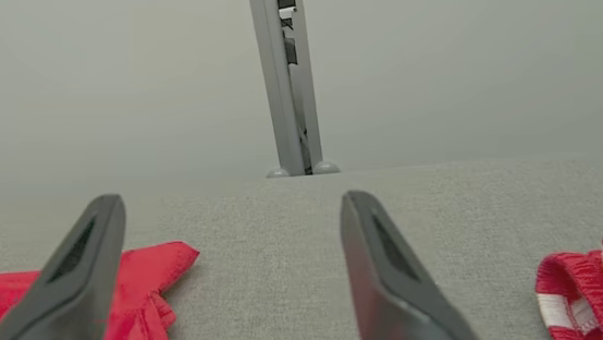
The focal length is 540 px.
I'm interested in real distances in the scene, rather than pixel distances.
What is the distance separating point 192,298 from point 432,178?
0.713ft

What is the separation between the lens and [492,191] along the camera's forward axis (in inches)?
16.59

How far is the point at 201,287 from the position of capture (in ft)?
1.148

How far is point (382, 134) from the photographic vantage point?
76.6cm

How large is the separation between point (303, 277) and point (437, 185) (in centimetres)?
14.8

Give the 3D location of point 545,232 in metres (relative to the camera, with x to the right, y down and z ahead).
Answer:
(0.149, 0.038, 0.361)

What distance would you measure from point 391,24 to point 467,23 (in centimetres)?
9.2

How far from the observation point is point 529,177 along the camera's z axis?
0.437 meters

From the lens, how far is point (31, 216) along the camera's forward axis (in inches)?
19.41

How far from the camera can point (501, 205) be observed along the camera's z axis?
398 mm

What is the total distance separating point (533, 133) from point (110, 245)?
2.454ft

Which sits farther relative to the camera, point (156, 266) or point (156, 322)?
point (156, 266)

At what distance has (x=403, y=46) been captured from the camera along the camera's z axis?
710 millimetres

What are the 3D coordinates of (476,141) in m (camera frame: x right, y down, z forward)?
(0.232, -0.040, 0.765)

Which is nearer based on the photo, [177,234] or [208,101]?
[177,234]

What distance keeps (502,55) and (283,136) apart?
0.988 ft

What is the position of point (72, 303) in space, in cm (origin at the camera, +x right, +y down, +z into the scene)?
(-3.4, 2.0, 7.8)

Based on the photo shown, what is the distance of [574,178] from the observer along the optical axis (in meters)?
0.426

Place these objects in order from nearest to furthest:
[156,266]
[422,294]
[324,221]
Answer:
[422,294] < [156,266] < [324,221]

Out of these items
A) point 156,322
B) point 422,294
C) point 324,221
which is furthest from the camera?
point 324,221

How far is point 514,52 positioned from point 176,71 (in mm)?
438

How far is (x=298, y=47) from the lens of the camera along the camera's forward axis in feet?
2.351

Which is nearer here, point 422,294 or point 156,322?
point 422,294
